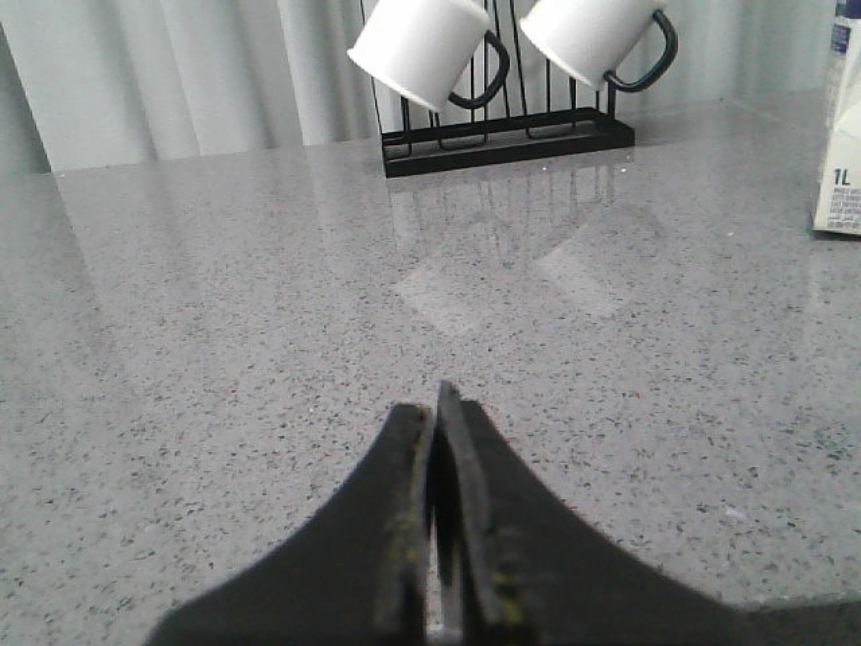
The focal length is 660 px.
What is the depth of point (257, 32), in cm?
70.8
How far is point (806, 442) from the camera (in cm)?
22.1
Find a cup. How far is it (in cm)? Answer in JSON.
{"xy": [587, 37], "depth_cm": 52.2}
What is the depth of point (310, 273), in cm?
40.2
